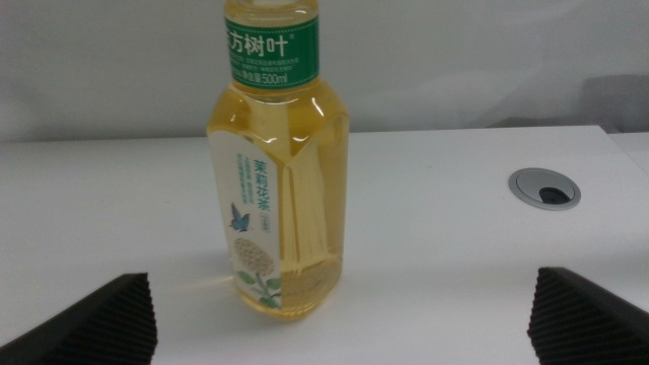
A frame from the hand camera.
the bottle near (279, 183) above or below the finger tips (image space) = above
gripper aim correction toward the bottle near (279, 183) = left by 2.6 cm, up by 0.1 cm
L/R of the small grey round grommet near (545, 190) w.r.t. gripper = right
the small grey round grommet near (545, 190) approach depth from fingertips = 25.3 cm
